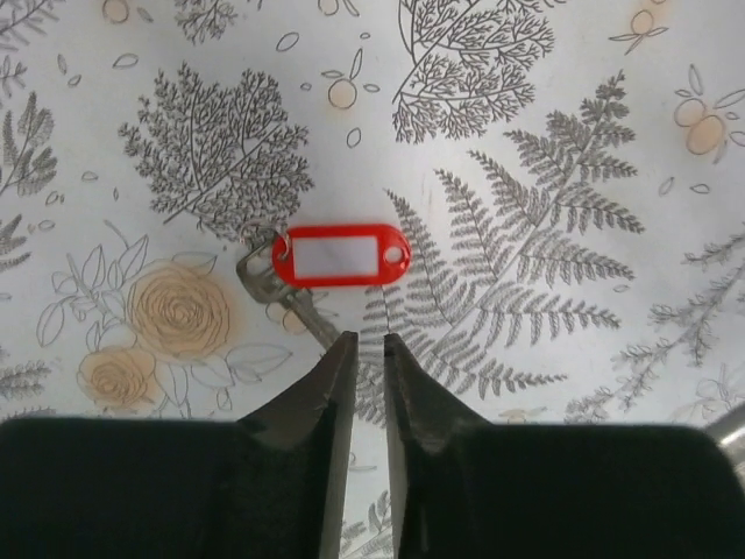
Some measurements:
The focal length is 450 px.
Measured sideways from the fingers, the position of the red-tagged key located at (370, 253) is 2 millimeters right.
